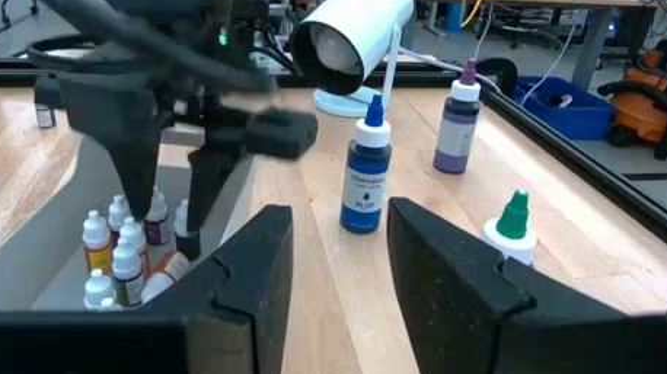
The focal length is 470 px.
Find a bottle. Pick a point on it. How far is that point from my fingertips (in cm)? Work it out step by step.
Where the fingertips would meet: pixel (341, 214), depth: about 10.9 cm
Bottle: pixel (369, 147), depth: about 35.1 cm
Ahead = object depth - fingertip depth = 35.1 - 10.9 = 24.2 cm
Right of the fingertips: about 4.4 cm
Down from the fingertips: about -0.9 cm
Total distance = sqrt(ahead^2 + right^2 + down^2) = sqrt(24.2^2 + 4.4^2 + (-0.9)^2) = 24.6 cm
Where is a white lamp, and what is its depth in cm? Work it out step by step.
Pixel: (348, 32)
Opposite edges: (299, 25), (397, 52)
Apparent size = sqrt((397 - 299)^2 + (52 - 25)^2) = 102 px
Real size: about 12.1 cm
Distance = focal length * real size / apparent size = 470 * 12.1 / 102 = 55.8 cm
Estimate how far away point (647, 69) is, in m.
2.235
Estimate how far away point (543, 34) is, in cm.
349.3
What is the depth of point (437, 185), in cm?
45.3
